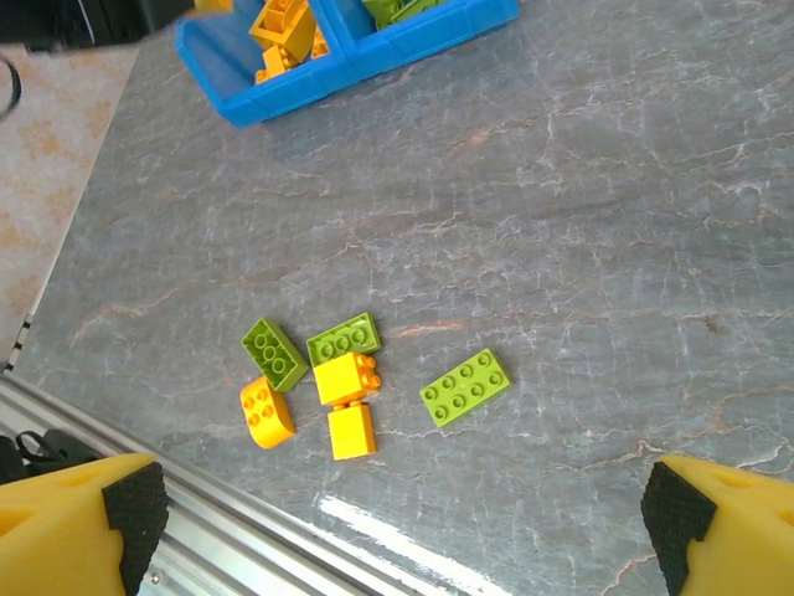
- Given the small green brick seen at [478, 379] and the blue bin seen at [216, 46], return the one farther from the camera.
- The blue bin
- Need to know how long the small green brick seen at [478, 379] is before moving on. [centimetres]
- 6.3 centimetres
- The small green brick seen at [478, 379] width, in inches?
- 1.2 inches
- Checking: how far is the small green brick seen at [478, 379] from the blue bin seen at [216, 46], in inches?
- 16.8 inches
